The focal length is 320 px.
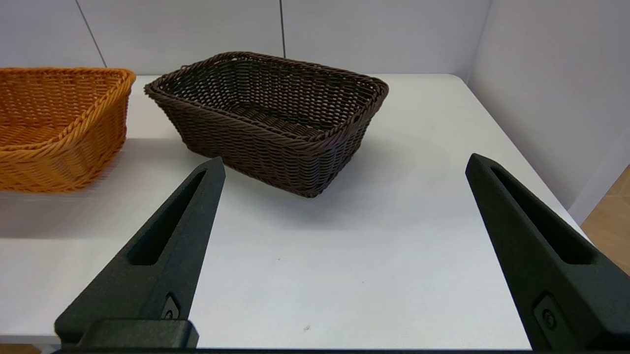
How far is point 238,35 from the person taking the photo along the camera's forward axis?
682mm

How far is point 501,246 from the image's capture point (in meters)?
0.10

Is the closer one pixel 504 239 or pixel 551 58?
pixel 504 239

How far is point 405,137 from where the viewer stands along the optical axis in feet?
1.67

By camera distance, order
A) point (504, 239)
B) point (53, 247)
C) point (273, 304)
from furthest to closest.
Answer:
1. point (53, 247)
2. point (273, 304)
3. point (504, 239)

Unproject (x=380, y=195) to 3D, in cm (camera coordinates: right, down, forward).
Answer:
(8.1, 2.1, 40.1)

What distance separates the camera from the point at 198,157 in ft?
1.56

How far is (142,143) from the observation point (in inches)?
20.28

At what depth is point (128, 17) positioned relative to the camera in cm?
66.9

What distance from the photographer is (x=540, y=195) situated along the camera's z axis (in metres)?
0.39

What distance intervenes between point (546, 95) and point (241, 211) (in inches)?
18.05

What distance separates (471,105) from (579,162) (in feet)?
0.77

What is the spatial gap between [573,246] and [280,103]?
49.9cm

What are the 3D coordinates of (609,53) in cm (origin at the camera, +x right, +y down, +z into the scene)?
(33.1, -14.1, 35.7)

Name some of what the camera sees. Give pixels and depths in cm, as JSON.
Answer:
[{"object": "dark brown basket", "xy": [275, 113], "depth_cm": 55.6}, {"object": "orange-tan basket", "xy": [54, 123], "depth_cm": 50.8}]

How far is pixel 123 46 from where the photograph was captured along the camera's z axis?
712 mm

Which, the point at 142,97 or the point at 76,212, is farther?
the point at 142,97

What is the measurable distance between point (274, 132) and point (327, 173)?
0.08 metres
